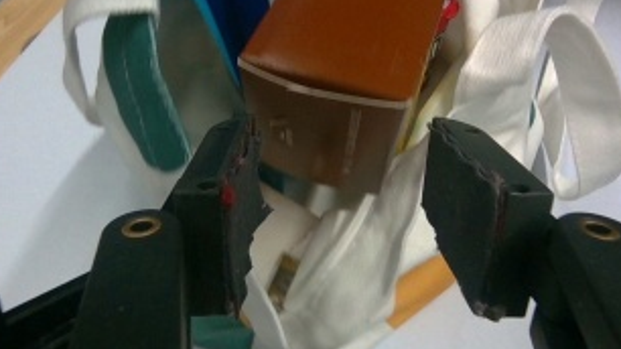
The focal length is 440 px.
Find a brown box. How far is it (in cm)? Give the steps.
Location: (333, 59)
Edge pixels: (274, 4), (428, 48)
Size in pixels = sqrt((428 - 274)**2 + (48 - 4)**2) = 160 px
Real size ~ 4.7 cm
Depth = focal length * real size / size in pixels = 440 * 4.7 / 160 = 12.9 cm
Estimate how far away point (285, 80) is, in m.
0.120
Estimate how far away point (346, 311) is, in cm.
14.8
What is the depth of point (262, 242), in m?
0.185
